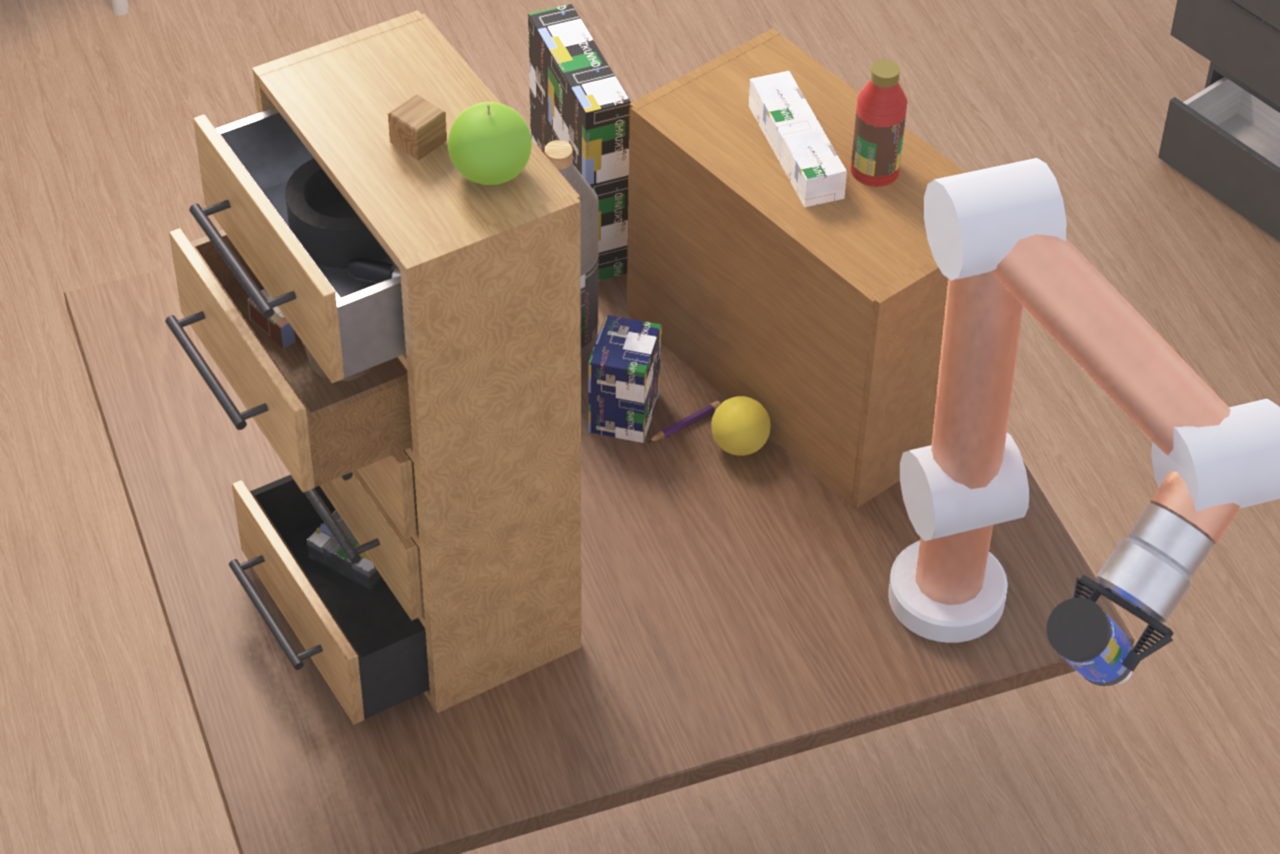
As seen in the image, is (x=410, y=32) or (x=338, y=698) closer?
(x=410, y=32)

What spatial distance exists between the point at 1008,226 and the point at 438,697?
777mm

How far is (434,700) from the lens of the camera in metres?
2.78

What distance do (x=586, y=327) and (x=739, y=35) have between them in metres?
1.84

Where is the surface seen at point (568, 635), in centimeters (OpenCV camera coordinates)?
(-7.5, 21.9, 282.2)

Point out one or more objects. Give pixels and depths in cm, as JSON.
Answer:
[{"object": "bottle", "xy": [1089, 641], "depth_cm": 241.7}, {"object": "cube", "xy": [417, 127], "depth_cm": 239.1}]

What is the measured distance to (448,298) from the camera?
237.4 cm

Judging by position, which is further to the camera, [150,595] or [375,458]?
[150,595]

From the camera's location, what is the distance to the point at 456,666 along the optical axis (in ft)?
9.03

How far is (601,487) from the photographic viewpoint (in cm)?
300.4

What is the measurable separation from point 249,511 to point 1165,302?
6.608ft

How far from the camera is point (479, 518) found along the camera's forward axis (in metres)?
2.61

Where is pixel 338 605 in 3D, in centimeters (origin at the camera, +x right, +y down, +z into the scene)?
(-32.2, 19.0, 286.3)

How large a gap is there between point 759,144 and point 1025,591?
0.56 meters

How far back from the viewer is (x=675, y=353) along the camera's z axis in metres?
3.14

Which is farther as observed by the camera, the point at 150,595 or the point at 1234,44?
the point at 1234,44

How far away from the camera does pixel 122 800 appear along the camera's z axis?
12.018 feet

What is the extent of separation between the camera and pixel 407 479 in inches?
100.07
